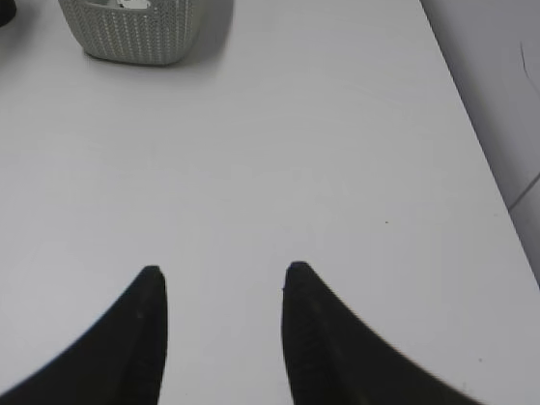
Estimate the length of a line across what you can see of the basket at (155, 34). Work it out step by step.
Physical span ~ 13.5 cm
Edges: (69, 25), (199, 25)
Span in the image = 199 - 69 = 130 px
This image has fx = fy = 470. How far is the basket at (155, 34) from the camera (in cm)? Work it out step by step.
Depth = focal length * physical span / span in the image = 470 * 13.5 / 130 = 48.8 cm
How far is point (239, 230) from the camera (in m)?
0.40
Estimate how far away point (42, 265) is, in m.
0.37
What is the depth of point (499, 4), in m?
0.48
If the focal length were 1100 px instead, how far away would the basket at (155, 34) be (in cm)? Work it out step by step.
Depth = focal length * physical span / span in the image = 1100 * 13.5 / 130 = 114.2 cm
